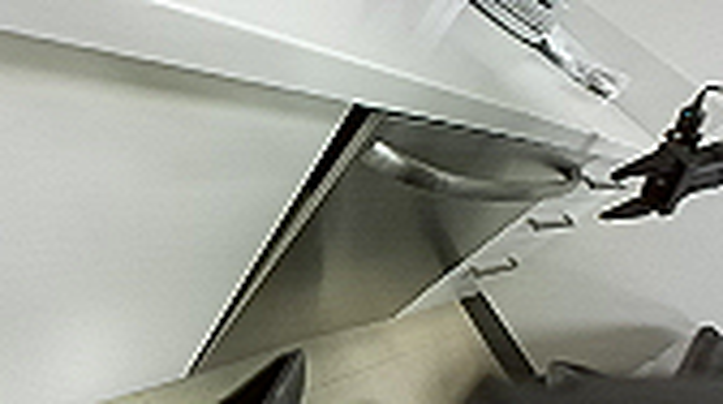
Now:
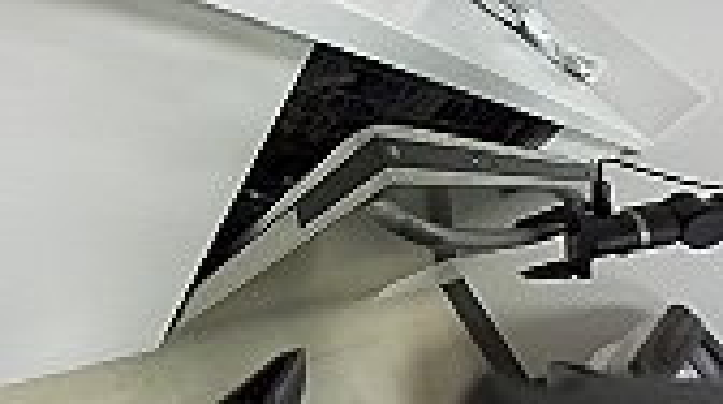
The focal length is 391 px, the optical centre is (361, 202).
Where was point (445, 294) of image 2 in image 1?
[466, 312]
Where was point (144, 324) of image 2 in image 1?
[174, 356]
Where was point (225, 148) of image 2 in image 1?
[262, 199]
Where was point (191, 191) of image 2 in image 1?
[226, 238]
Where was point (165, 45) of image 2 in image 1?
[211, 116]
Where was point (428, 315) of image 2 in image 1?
[449, 333]
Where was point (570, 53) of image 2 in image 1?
[593, 71]
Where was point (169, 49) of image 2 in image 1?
[215, 119]
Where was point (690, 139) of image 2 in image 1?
hidden
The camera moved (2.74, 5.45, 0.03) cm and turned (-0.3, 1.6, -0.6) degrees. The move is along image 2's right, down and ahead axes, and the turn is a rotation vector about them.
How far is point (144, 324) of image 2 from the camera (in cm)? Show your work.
Match in image 1: (174, 356)
Lens distortion: small
Without the rotation = (174, 356) rotated by (0.3, -1.6, 0.6) degrees = (159, 354)
Parallax in y = 354 - 324 = 30 px
Pixels from centre = 354 - 202 = 152 px
Depth = (focal length * move down - pixels from centre * move ahead) / parallax = (391 * 5.45 - 152 * 0.03) / 30 = (2130.95 - 4.56) / 30 = 2126.39 / 30 = 70.9 cm
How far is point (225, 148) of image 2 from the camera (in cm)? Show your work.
Match in image 1: (262, 199)
Lens distortion: small
Without the rotation = (262, 199) rotated by (0.3, -1.6, 0.6) degrees = (250, 196)
Parallax in y = 196 - 148 = 48 px
Pixels from centre = 196 - 202 = -6 px
Depth = (focal length * move down - pixels from centre * move ahead) / parallax = (391 * 5.45 - (-6) * 0.03) / 48 = (2130.95 - (-0.18)) / 48 = 2131.13 / 48 = 44.4 cm
